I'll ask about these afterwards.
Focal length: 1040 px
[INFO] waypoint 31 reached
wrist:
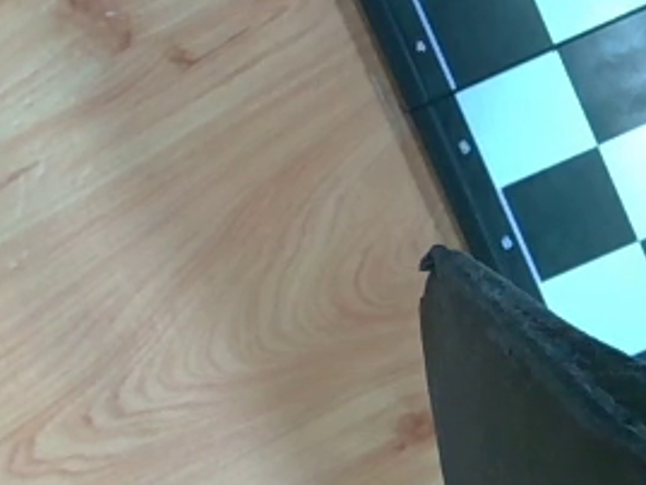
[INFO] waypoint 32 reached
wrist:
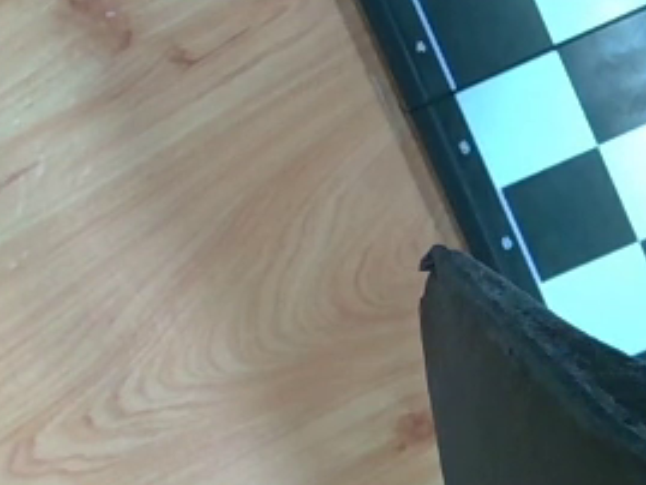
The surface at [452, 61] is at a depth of 31.5 cm.
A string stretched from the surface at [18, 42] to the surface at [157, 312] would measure 9.8 cm.
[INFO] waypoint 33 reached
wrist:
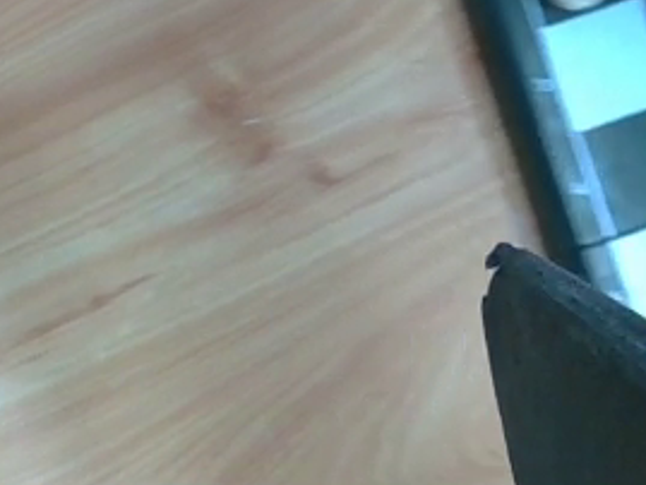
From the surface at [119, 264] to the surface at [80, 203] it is 2.2 cm.
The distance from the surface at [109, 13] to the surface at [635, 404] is 23.1 cm.
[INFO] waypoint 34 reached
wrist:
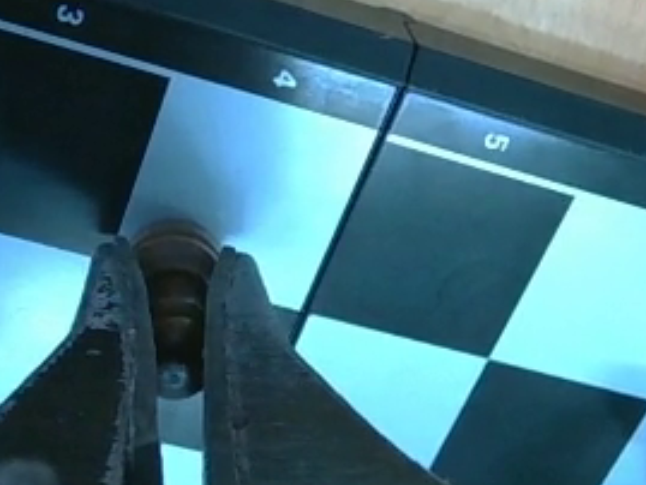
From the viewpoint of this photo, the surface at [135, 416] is 8.9 cm away.
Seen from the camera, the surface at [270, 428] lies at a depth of 8.6 cm.
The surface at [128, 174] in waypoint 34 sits 15.1 cm from the camera.
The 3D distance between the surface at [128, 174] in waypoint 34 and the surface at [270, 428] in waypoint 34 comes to 7.4 cm.
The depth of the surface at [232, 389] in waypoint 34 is 9.4 cm.
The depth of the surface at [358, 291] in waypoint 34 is 16.7 cm.
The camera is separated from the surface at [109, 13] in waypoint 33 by 30.0 cm.
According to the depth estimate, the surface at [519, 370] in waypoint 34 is 18.0 cm from the camera.
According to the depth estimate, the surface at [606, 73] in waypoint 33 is 31.0 cm from the camera.
